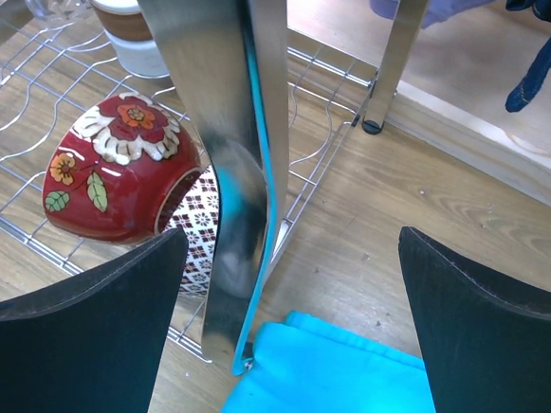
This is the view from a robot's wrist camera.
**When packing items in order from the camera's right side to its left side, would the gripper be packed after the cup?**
no

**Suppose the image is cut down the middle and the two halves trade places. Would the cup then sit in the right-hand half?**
yes

